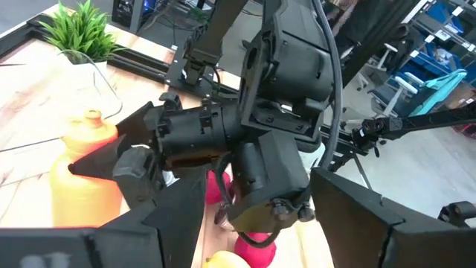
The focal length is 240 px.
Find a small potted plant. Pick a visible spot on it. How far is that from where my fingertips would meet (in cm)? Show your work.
Where the fingertips would meet: at (261, 178), depth ≈ 11.0 cm
Small potted plant: at (78, 34), depth ≈ 42.7 cm
Forward = object depth − fingertip depth = 42.7 − 11.0 = 31.7 cm
Right of the fingertips ≈ -29.8 cm
Down from the fingertips ≈ -20.1 cm
Total distance = √(forward² + right² + down²) = √(31.7² + (-29.8)² + (-20.1)²) = 47.9 cm
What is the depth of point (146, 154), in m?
0.192
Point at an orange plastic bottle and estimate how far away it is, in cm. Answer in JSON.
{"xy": [86, 196], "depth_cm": 22.6}
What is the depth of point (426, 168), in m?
2.980
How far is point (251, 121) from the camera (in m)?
0.198
